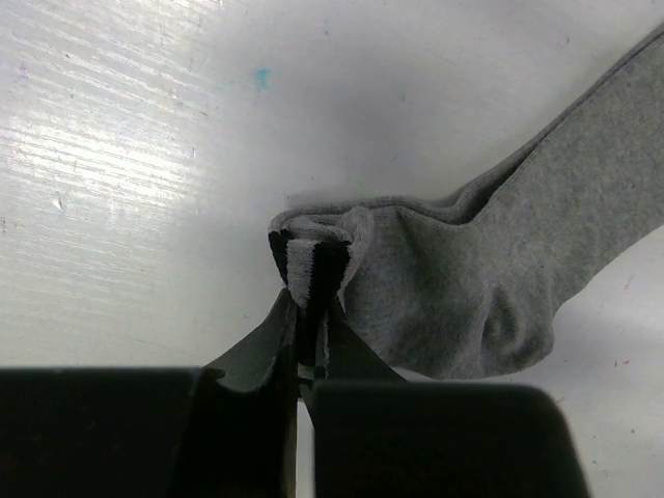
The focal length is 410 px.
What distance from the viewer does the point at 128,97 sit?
0.414 feet

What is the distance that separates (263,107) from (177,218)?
5.0 centimetres

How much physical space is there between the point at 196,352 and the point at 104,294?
44 mm

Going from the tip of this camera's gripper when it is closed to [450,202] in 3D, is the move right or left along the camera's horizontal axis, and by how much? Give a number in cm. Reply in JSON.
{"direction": "right", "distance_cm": 5.4}

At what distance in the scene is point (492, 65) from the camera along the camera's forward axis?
0.140 metres

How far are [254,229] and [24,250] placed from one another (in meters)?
0.081

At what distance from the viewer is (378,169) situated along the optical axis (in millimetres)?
150

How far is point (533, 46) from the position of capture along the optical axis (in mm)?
139

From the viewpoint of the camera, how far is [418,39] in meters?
0.132

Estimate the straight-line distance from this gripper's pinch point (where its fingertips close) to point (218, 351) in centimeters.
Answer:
5.6

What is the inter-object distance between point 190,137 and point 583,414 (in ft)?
0.849

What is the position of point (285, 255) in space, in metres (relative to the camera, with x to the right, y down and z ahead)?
(-0.014, 0.001, 0.129)

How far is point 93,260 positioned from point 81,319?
27 millimetres

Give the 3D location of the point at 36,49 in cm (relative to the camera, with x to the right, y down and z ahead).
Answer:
(-8.5, -5.9, 11.7)

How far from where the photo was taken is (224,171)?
141 millimetres

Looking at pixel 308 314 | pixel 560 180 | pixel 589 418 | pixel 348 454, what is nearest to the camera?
pixel 348 454

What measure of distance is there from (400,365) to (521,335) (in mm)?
59

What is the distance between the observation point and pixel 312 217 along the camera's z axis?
0.151m

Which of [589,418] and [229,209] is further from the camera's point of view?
[589,418]

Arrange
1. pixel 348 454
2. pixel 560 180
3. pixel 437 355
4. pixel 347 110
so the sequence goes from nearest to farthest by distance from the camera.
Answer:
pixel 348 454, pixel 347 110, pixel 560 180, pixel 437 355

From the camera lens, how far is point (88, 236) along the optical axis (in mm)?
144

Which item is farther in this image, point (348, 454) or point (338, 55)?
point (338, 55)

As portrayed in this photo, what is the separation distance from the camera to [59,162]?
13.1cm

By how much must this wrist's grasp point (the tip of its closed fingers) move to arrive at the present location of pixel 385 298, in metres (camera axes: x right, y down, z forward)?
(0.030, 0.002, 0.026)

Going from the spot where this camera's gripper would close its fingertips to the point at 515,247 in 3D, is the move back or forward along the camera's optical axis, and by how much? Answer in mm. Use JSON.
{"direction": "forward", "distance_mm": 25}

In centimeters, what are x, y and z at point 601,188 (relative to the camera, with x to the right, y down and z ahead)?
(11.4, -2.7, 16.9)

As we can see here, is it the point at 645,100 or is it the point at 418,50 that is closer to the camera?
the point at 418,50
